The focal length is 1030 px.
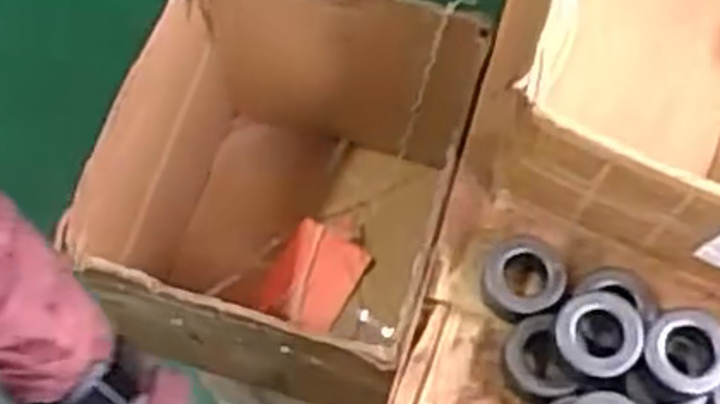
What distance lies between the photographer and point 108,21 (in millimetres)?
1926

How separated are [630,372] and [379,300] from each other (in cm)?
40.8

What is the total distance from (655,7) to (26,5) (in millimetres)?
1337

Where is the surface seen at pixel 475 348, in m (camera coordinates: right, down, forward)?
(0.089, 0.112, 0.794)

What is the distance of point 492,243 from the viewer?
819 mm

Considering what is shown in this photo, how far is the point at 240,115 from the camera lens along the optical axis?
1203 millimetres

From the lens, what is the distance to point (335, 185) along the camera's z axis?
1.158 metres

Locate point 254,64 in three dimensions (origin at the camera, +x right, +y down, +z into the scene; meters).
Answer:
(-0.114, -0.149, 1.115)

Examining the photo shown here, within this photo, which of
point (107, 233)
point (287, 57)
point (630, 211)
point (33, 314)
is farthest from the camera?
point (287, 57)

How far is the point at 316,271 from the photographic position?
1.118 m

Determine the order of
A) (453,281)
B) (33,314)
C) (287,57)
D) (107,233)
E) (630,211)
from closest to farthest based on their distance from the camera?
(33,314)
(630,211)
(453,281)
(107,233)
(287,57)

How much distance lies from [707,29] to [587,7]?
0.103m

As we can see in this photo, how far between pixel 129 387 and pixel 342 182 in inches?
25.71

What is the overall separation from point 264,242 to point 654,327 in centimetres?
52.0

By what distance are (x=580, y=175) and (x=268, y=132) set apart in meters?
0.564

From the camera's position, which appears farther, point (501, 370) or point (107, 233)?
point (107, 233)

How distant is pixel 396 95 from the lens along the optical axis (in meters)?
1.077

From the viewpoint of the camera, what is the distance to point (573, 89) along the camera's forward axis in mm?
849

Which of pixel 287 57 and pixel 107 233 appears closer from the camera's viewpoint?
pixel 107 233

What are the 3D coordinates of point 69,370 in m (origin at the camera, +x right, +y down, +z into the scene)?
(-0.143, 0.083, 0.513)

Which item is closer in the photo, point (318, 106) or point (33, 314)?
point (33, 314)

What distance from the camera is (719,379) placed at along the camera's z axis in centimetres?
71.0

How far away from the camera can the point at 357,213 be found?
1142mm
